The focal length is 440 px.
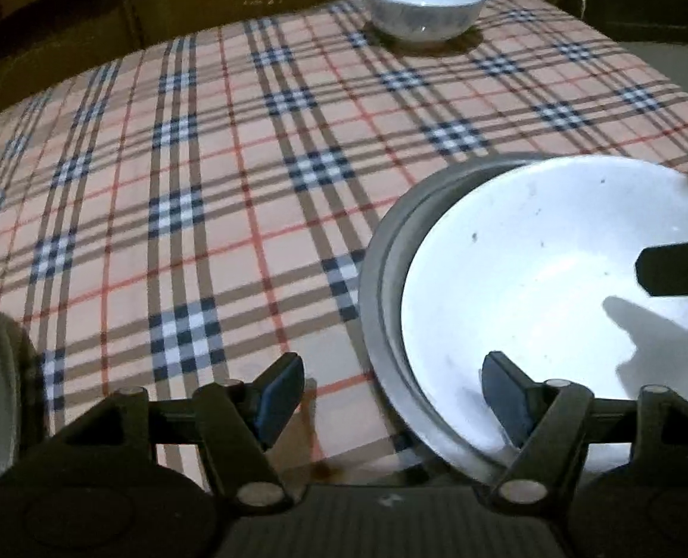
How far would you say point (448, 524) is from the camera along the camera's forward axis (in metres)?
0.05

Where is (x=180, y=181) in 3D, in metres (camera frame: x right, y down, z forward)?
(-0.117, -0.068, 0.297)

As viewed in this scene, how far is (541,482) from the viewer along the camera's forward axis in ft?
0.20

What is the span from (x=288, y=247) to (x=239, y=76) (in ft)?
0.78

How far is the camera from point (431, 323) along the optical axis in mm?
170

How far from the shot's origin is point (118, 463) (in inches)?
2.60

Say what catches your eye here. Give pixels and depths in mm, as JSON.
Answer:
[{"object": "white bowl", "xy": [563, 271], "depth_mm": 193}]

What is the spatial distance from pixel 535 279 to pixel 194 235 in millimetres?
195

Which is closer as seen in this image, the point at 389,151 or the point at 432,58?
the point at 389,151

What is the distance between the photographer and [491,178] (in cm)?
20.5

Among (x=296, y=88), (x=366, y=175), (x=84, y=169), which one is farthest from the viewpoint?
(x=296, y=88)

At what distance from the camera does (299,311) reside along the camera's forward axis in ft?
0.72

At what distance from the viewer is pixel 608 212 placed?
0.603 feet

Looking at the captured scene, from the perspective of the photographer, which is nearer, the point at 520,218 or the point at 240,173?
the point at 520,218

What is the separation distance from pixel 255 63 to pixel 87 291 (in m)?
0.28

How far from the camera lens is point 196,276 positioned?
0.788ft

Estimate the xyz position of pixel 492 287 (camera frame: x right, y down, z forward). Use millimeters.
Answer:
(65, 4, 189)

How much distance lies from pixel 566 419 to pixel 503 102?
31.5cm
